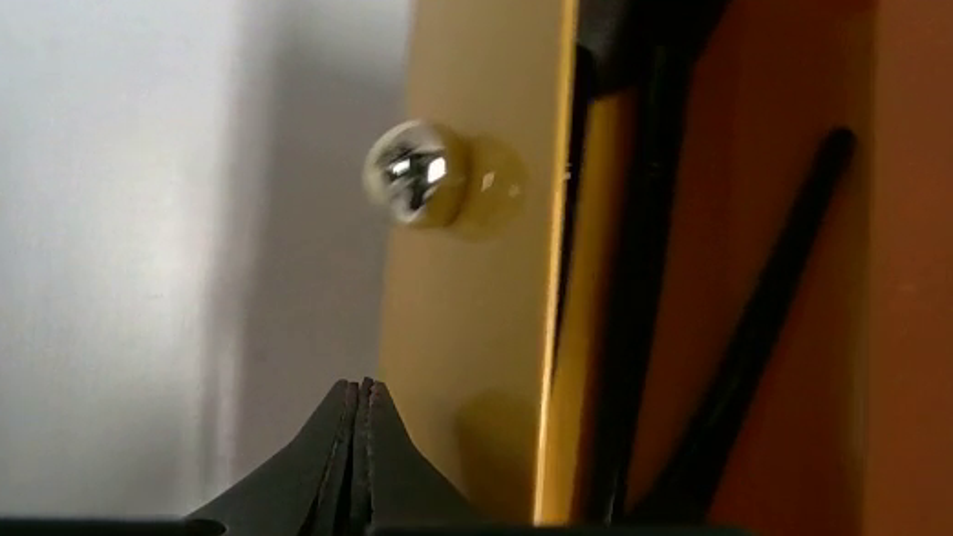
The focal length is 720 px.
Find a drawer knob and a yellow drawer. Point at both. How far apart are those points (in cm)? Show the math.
Drawer knob: pixel (416, 171), depth ~ 14.3 cm
Yellow drawer: pixel (899, 346), depth ~ 13.3 cm
Difference across the image ~ 9.7 cm
Depth difference = 14.3 - 13.3 = 1.0 cm
Total distance = sqrt(difference across the image**2 + depth difference**2) = sqrt(9.7**2 + 1.0**2) = 9.8 cm
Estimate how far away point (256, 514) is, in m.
0.081
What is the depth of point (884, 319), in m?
0.136
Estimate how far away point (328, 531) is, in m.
0.080
